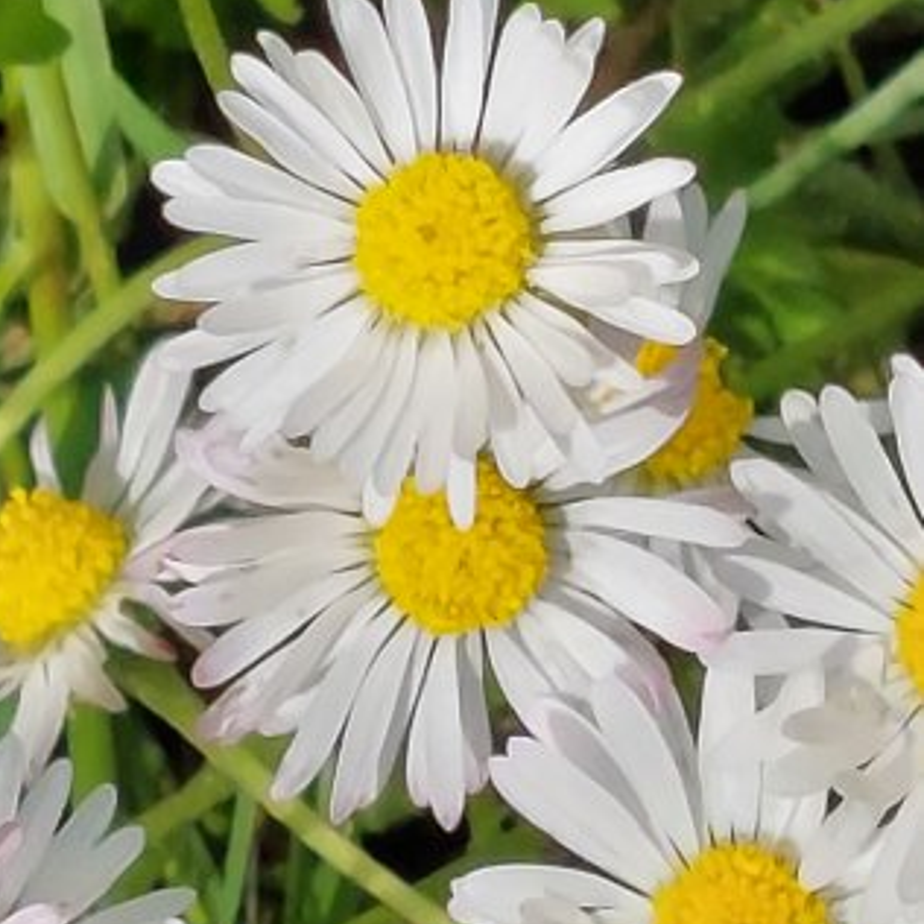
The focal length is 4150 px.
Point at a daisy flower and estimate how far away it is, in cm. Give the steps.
Pixel: (422, 615)
Opposite edges: (182, 621), (709, 597)
Span in pixels = √((709 - 182)² + (621 - 597)²) = 528 px
True span ≈ 2.1 cm
Distance = focal length × true span / span in pixels = 4150 × 2.1 / 528 = 16.5 cm
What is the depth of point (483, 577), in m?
0.17
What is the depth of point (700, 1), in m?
0.18
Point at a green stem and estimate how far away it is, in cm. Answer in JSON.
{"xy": [290, 811], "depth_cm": 17.2}
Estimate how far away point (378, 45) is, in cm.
16.2
